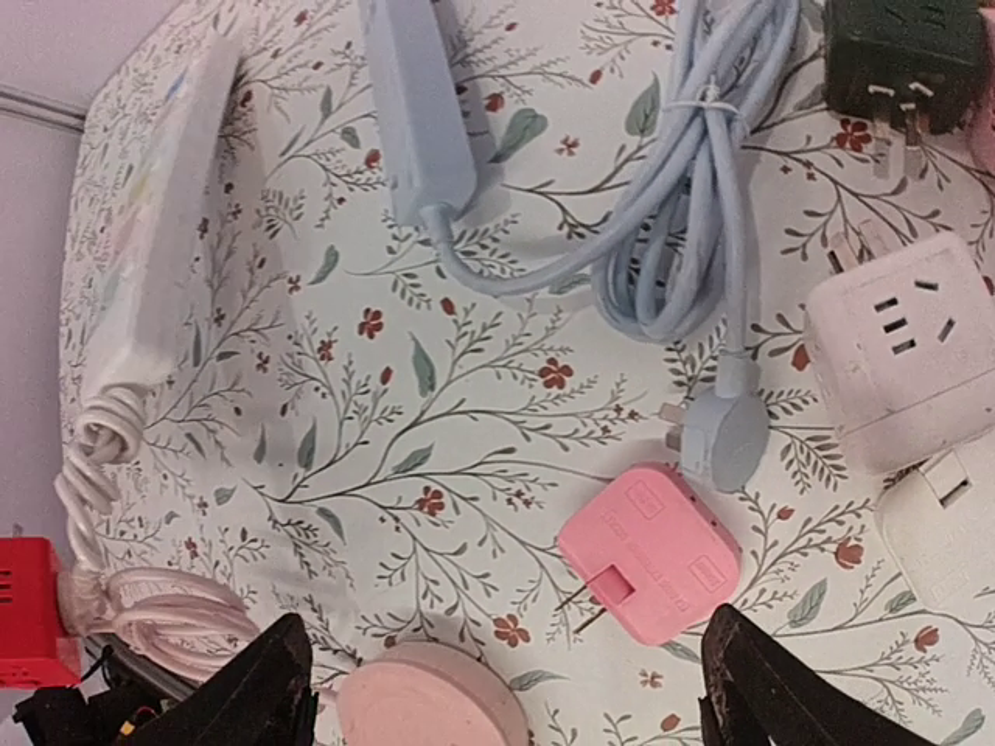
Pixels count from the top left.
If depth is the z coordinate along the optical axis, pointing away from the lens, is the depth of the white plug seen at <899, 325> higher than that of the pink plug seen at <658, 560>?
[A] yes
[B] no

[B]

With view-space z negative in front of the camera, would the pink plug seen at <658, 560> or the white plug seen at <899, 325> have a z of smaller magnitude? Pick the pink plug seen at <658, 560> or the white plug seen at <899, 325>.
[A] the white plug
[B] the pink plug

[A]

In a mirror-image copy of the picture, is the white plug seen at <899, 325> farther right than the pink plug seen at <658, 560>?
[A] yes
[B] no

[B]

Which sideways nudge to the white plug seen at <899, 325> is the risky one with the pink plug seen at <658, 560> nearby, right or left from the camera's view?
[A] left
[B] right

[A]

